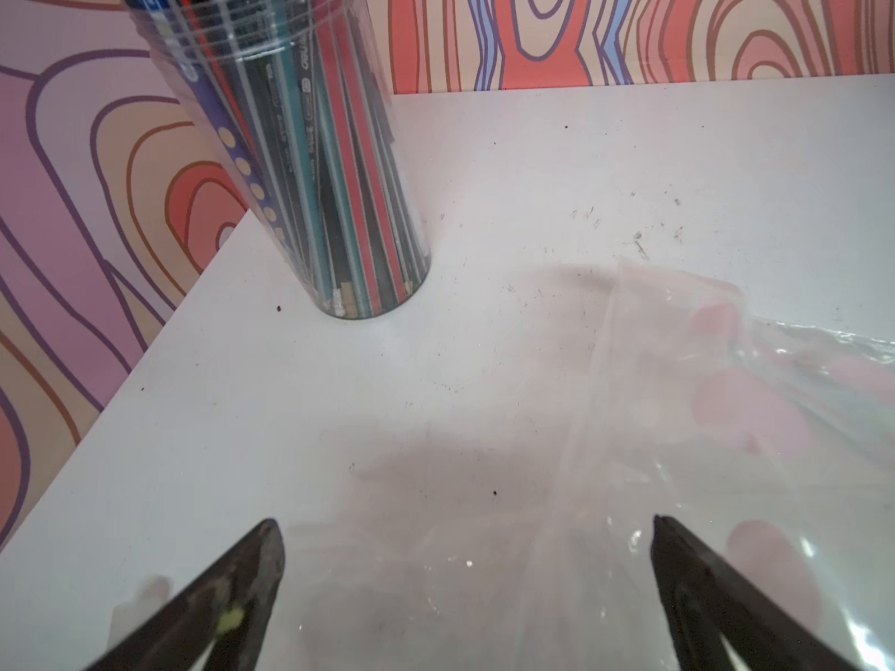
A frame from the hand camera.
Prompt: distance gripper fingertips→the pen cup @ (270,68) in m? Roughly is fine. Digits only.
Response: 0.15

